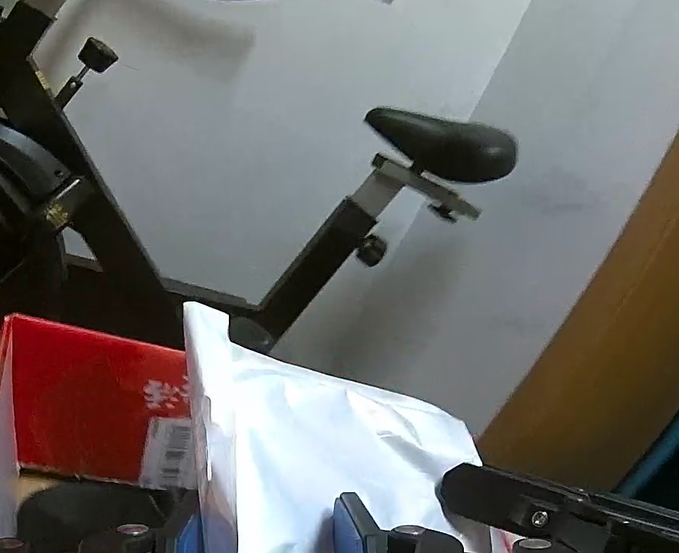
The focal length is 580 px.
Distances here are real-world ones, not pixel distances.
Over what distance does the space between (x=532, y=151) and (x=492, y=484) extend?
0.875 meters

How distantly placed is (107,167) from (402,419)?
962 mm

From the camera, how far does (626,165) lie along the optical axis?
746 mm

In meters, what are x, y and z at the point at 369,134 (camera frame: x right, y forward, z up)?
(0.063, 1.135, 0.286)

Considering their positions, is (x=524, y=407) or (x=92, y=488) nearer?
(x=92, y=488)

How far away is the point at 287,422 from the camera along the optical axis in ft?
0.525

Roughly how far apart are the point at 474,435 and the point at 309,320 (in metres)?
0.551

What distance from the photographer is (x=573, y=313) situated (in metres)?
0.753

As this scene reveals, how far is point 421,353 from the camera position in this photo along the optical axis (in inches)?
41.83

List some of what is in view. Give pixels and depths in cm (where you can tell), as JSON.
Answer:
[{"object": "white soft pouch", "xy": [319, 466]}, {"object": "open red strawberry box", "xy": [81, 412], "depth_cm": 31.4}]

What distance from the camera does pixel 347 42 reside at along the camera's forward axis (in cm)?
104.1

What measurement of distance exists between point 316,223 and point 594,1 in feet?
2.376

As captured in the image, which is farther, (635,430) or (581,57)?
(581,57)

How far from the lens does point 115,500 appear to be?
0.330 metres

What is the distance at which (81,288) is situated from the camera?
0.846m

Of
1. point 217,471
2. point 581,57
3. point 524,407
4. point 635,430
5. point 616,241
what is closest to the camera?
point 217,471

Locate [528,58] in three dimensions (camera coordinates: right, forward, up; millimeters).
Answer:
(379, 1038, 439)

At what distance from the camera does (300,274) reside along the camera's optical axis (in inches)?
36.09
